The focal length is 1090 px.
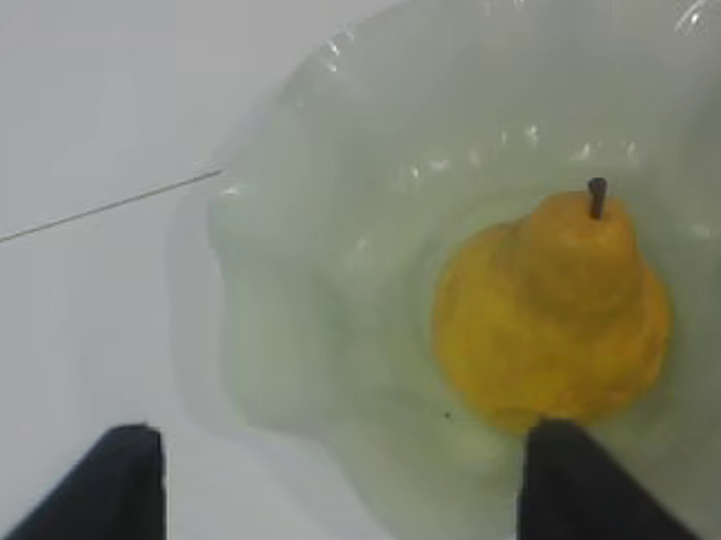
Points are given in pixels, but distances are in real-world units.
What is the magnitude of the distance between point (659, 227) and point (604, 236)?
0.10 meters

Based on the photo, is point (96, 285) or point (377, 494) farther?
point (96, 285)

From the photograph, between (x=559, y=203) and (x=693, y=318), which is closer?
(x=559, y=203)

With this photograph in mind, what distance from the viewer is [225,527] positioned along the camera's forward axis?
38.0cm

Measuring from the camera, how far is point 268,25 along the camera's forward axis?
0.50 meters

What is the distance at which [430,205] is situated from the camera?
429 millimetres

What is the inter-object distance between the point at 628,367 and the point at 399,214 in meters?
0.12

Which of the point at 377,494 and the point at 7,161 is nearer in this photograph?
the point at 377,494

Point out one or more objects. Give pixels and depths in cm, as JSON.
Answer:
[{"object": "pear", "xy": [550, 316], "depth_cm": 32.6}, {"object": "plate", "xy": [343, 161], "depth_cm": 41.4}]

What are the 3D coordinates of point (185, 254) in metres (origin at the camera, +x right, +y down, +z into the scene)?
(-0.071, -0.006, 0.442)

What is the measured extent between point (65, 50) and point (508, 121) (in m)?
0.22

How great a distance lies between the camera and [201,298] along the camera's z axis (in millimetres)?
430

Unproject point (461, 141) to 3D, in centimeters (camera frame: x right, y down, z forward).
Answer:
(4.0, -5.1, 43.2)

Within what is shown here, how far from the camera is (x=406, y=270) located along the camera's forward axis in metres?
0.42

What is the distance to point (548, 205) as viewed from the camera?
1.060 feet

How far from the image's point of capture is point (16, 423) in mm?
415

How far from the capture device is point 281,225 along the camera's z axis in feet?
1.30

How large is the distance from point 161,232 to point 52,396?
80 millimetres
